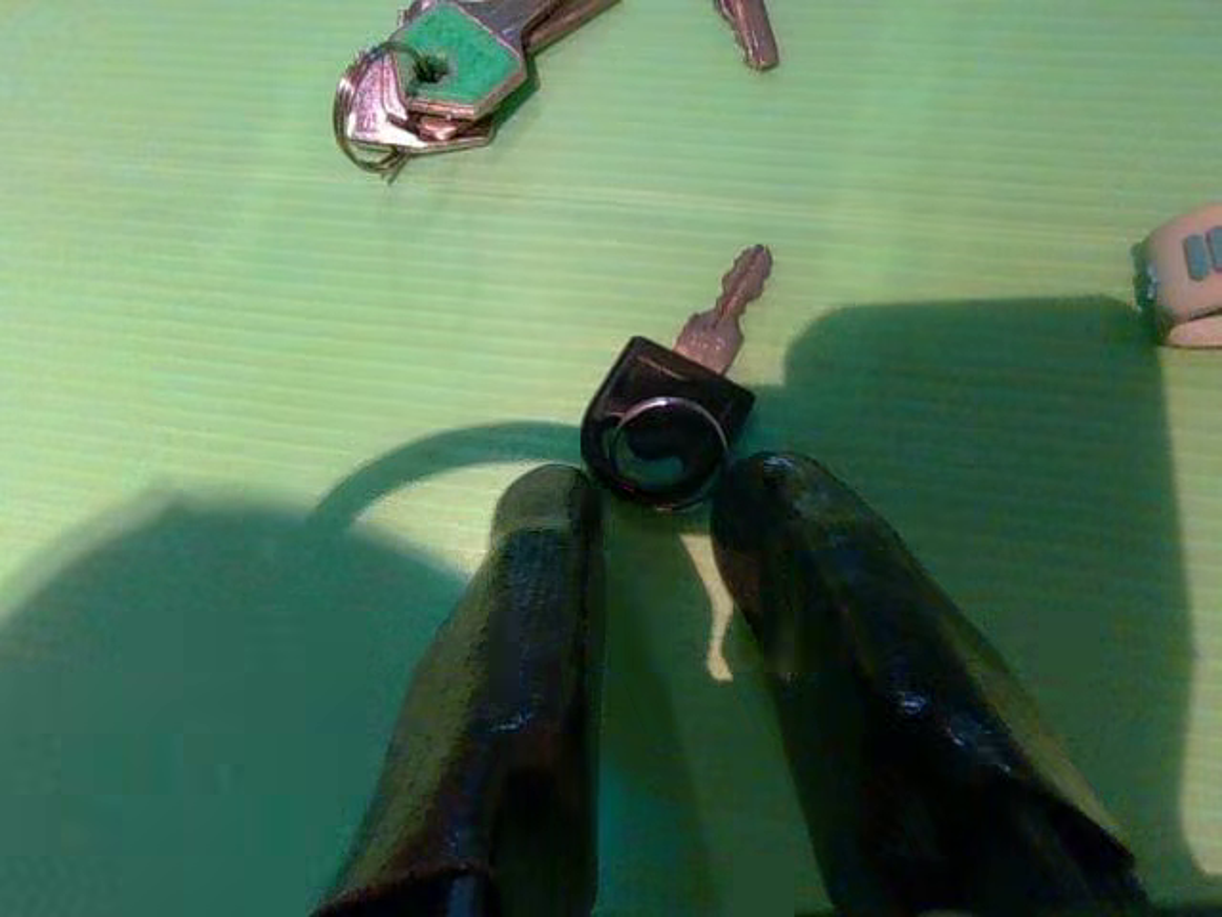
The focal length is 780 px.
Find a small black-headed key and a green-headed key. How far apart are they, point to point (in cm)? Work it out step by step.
Small black-headed key: pixel (667, 426), depth ≈ 10.6 cm
Green-headed key: pixel (434, 65), depth ≈ 12.0 cm
Gap across the image ≈ 6.7 cm
Depth gap = 12.0 - 10.6 = 1.4 cm
Total distance = sqrt(gap across the image^2 + depth gap^2) = sqrt(6.7^2 + 1.4^2) = 6.8 cm
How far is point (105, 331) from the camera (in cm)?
12.5
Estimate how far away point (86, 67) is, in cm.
13.8
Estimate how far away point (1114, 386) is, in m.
0.10
